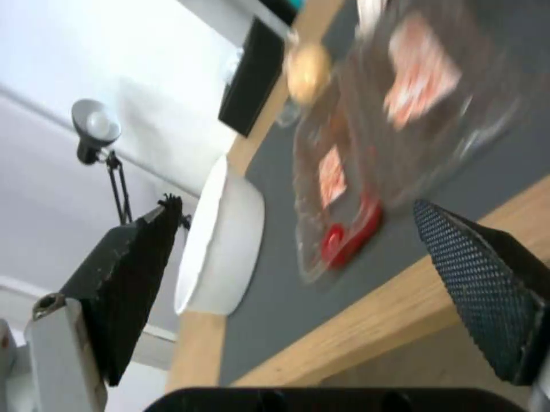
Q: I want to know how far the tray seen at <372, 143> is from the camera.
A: Along the camera's viewing axis, the tray seen at <372, 143> is 29.9 centimetres out.
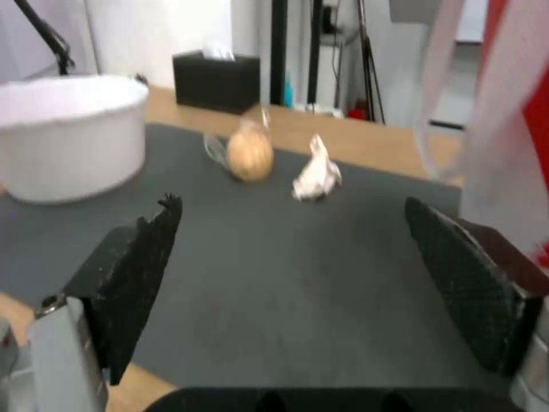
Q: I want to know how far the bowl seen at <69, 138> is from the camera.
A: Along the camera's viewing axis, the bowl seen at <69, 138> is 34.9 centimetres out.
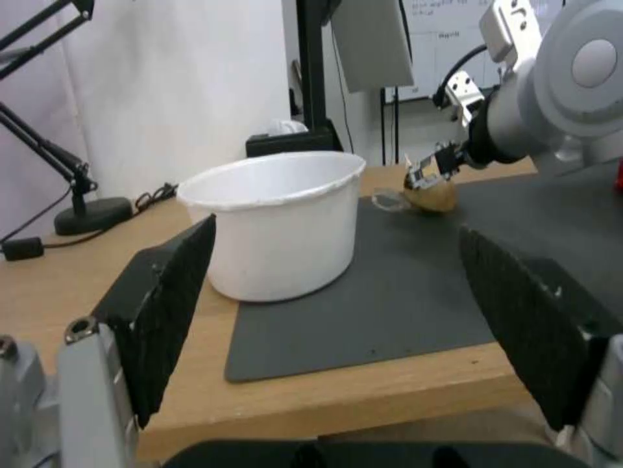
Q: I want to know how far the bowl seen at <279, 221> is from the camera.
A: Along the camera's viewing axis, the bowl seen at <279, 221> is 29.8 centimetres out.
